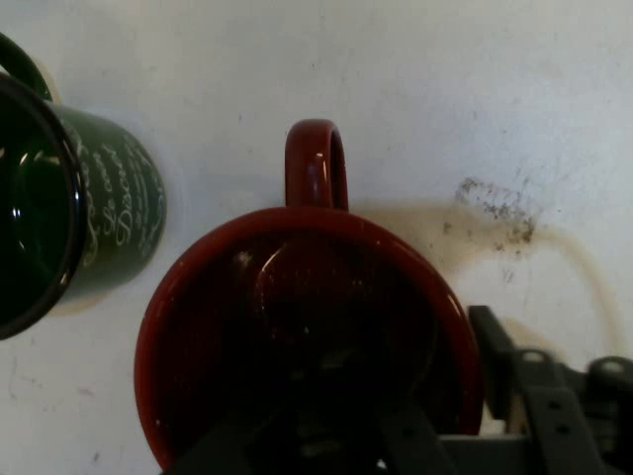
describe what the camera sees A dark red mug and a green mug with white writing sit on a stained white surface, with black gripper parts at the bottom edge.
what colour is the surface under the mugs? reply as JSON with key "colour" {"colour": "white"}
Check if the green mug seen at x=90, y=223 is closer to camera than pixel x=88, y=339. yep
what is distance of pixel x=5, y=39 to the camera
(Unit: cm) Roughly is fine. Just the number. 24
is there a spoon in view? No, there's no spoon in view.
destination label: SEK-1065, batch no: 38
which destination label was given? The destination label is SEK-1065.
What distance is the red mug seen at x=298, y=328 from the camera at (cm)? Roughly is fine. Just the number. 23
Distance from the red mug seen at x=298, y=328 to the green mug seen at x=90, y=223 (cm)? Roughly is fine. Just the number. 9
